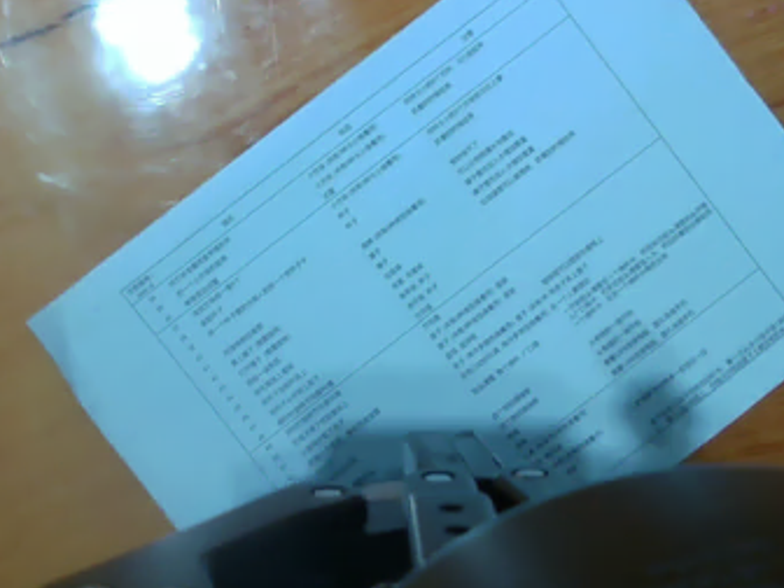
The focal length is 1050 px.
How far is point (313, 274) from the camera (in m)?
0.433
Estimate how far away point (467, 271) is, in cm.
43.5
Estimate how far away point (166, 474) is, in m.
0.433
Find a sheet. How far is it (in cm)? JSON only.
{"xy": [533, 253], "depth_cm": 43.6}
